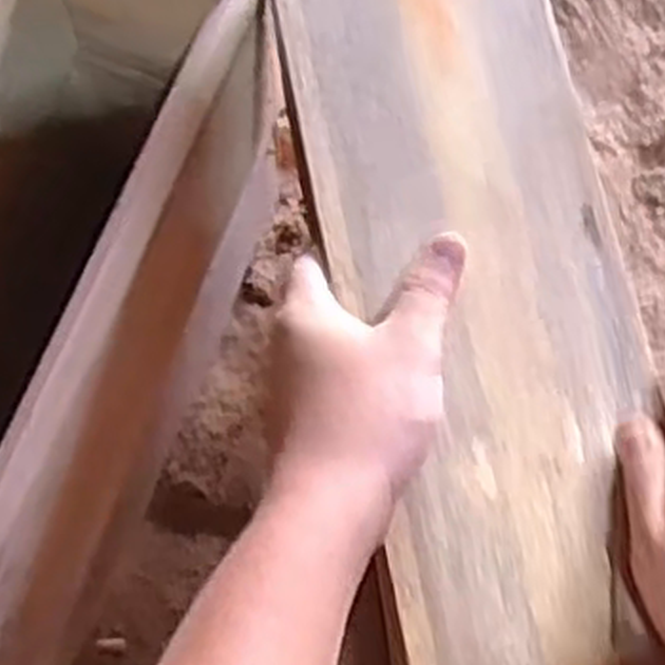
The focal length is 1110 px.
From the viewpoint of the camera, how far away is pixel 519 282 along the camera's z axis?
47.5 cm

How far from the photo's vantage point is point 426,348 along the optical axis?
43.3cm

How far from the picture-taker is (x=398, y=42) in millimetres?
510

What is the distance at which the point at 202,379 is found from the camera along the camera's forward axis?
2.479ft

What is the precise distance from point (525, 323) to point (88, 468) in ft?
0.78

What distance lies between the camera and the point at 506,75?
1.653 ft

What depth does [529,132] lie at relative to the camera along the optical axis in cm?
49.4

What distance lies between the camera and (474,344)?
46.3 cm

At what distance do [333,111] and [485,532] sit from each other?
198 millimetres

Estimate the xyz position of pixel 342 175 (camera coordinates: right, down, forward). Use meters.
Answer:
(0.005, -0.068, 0.491)

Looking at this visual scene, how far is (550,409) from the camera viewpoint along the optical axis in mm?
453

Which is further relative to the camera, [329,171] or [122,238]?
[122,238]

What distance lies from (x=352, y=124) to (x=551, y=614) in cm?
22.8

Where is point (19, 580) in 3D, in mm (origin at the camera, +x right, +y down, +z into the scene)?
(-144, 115, 521)

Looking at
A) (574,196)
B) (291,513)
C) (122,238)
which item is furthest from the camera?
(122,238)

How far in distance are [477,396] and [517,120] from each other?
12.8cm

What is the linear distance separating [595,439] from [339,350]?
0.11 m

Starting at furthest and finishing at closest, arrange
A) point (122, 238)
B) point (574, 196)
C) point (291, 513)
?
point (122, 238) > point (574, 196) > point (291, 513)

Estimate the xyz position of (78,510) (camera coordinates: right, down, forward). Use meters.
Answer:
(-0.128, 0.091, 0.575)

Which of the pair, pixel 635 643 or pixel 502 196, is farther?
pixel 502 196

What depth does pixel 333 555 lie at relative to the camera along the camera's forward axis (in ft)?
1.26

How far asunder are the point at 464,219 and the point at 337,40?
10.4 centimetres
